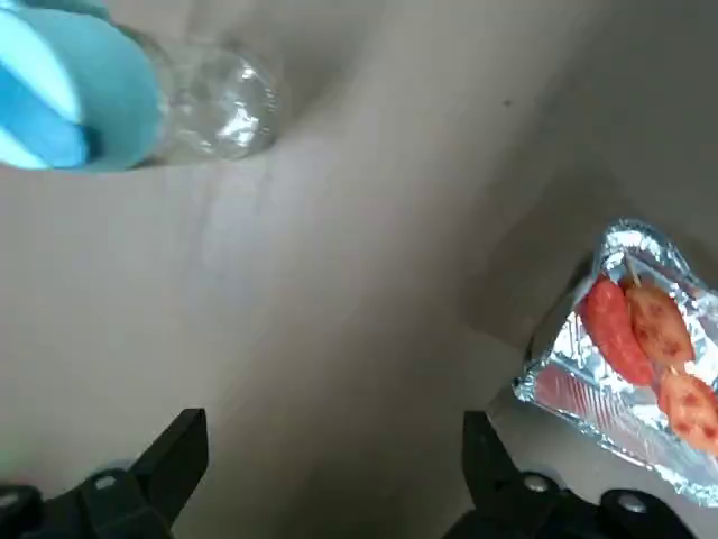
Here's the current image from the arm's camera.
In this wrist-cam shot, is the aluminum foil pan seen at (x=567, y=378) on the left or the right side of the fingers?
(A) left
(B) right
(B)
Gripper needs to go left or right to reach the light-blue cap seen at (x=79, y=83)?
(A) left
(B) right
(A)
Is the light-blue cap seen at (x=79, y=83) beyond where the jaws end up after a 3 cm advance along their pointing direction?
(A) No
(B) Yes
(A)
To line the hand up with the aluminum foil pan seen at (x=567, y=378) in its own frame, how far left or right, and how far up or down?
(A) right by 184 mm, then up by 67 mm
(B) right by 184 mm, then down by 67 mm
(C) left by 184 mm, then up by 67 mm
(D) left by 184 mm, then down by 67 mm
(B)
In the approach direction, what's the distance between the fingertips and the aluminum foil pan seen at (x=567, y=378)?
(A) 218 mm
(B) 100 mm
(A)
